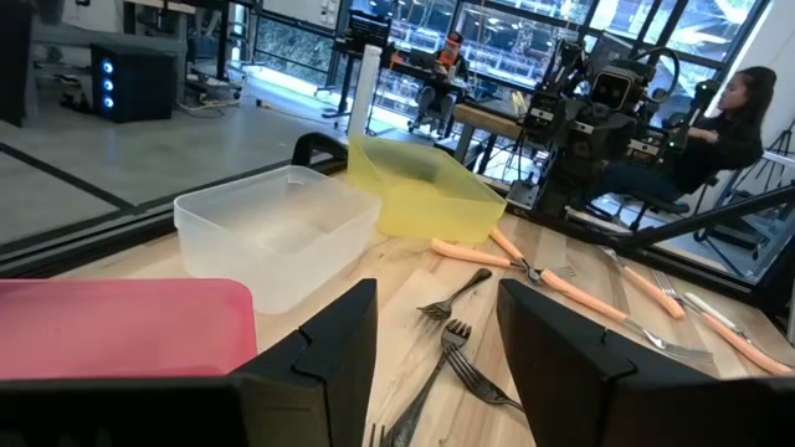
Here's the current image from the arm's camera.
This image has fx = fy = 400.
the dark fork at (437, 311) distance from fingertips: 306 mm
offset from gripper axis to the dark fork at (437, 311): 25 mm right / 163 mm down
